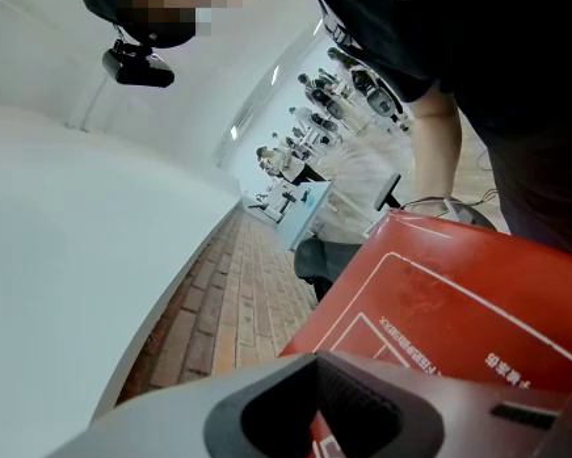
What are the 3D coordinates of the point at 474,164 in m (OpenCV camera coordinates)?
(1.691, -0.664, 1.310)

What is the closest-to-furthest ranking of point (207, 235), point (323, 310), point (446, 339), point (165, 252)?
point (446, 339) → point (323, 310) → point (165, 252) → point (207, 235)

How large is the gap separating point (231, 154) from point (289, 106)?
1498 millimetres

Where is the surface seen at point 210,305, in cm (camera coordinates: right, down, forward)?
(-23.6, 22.7, 56.2)

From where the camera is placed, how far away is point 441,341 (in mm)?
70

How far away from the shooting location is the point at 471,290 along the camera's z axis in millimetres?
73

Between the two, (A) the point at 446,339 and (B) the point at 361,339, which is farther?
(B) the point at 361,339

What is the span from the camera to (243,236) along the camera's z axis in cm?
152.9

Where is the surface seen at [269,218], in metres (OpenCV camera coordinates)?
(-0.257, -0.165, 3.088)

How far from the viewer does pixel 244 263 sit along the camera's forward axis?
1038 mm

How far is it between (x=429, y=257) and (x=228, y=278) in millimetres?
780

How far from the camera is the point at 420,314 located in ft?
0.28

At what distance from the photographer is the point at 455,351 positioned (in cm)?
5.5

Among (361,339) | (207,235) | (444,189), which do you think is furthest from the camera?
(207,235)

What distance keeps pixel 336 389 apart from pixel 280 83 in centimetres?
460.2

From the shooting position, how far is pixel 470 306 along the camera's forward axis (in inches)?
2.66

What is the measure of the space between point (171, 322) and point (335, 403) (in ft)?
1.57

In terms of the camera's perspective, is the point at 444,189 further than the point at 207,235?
No

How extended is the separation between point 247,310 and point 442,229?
2.140ft

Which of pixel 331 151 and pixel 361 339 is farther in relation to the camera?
pixel 331 151

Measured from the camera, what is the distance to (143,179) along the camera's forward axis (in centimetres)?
92.4

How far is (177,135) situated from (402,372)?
12.313ft

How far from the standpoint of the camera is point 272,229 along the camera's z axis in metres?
2.63
